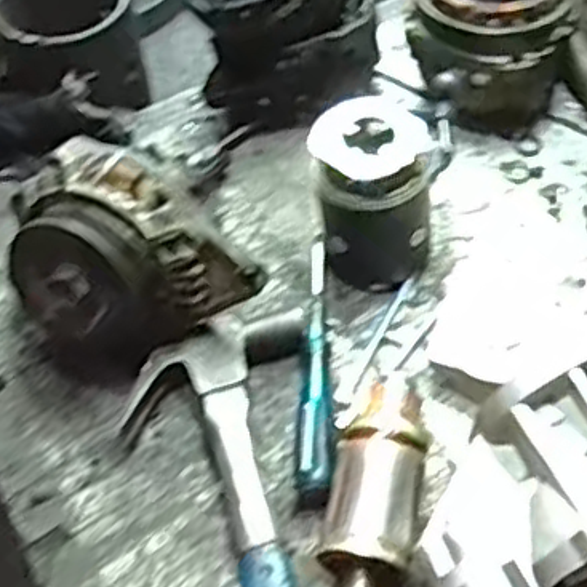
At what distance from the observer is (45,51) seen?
718 millimetres

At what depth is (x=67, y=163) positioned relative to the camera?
0.574 meters

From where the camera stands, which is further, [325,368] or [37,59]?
[37,59]

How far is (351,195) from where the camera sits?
60.1cm

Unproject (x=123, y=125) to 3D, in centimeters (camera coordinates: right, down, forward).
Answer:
(-13.5, -13.5, 73.4)

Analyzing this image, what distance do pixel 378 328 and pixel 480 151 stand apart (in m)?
0.186

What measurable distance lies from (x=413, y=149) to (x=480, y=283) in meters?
0.119

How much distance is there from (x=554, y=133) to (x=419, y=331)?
0.230 m

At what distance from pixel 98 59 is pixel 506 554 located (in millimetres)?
494

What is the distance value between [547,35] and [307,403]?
331 millimetres

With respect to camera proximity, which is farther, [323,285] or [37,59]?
[37,59]

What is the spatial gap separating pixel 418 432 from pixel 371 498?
0.163ft

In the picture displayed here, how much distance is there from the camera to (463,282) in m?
0.651

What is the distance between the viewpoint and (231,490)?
0.576 m

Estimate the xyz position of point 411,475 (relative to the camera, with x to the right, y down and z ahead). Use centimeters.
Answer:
(6.9, 10.4, 53.6)

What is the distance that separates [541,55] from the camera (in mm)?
668

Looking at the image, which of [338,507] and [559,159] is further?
[559,159]

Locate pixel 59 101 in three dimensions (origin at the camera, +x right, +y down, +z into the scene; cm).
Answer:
(-18.4, -15.3, 72.7)

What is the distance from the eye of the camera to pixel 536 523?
480 millimetres

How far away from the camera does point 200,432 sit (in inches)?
23.92

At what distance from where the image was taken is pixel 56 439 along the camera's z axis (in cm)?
61.9

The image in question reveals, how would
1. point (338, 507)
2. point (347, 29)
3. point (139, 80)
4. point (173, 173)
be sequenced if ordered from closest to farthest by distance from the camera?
point (338, 507) → point (173, 173) → point (347, 29) → point (139, 80)

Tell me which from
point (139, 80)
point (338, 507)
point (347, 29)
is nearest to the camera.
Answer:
point (338, 507)
